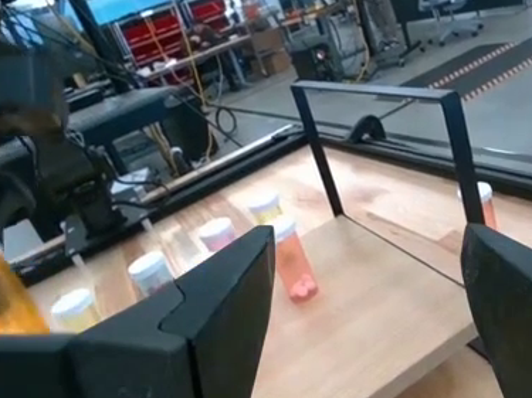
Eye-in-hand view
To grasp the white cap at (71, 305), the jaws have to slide left.
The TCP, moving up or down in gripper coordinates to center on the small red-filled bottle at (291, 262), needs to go 13.7 centimeters down.
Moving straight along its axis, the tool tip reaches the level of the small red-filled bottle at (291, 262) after 20.4 centimeters.
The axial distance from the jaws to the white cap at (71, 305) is 18.8 centimeters.
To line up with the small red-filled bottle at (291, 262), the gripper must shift left.
